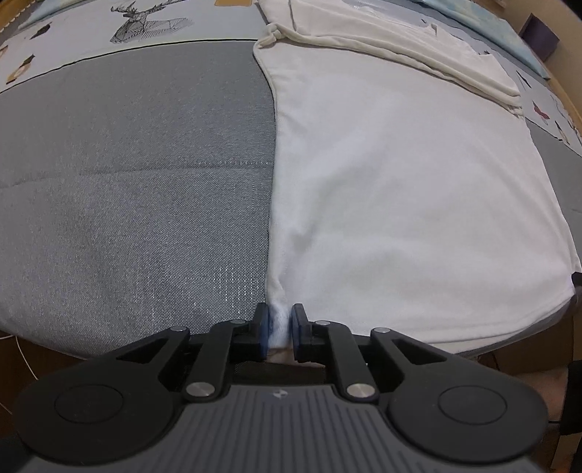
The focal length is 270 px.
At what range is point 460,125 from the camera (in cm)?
27.3

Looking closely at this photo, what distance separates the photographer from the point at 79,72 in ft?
0.732

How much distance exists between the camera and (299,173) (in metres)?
0.205

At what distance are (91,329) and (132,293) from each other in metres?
0.043

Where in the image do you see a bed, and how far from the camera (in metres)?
[125,174], 0.186 metres

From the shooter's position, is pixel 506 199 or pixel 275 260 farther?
pixel 506 199

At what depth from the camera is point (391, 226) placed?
0.664 feet

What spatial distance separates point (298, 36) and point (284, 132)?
0.166 meters

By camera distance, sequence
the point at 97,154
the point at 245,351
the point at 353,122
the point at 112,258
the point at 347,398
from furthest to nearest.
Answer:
1. the point at 353,122
2. the point at 97,154
3. the point at 112,258
4. the point at 245,351
5. the point at 347,398

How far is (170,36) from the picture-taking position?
0.262 meters

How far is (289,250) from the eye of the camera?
17.8 cm

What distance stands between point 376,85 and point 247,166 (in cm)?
19.1

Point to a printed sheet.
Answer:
(154,24)

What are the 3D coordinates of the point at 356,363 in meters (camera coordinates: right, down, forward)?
(0.019, 0.037, 0.073)

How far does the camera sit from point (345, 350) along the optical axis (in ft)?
0.266

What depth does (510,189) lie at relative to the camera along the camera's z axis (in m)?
0.255

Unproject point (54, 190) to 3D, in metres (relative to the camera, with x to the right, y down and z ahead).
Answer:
(-0.205, -0.042, 0.170)

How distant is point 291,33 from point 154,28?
19.9 cm

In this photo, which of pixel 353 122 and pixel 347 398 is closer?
pixel 347 398
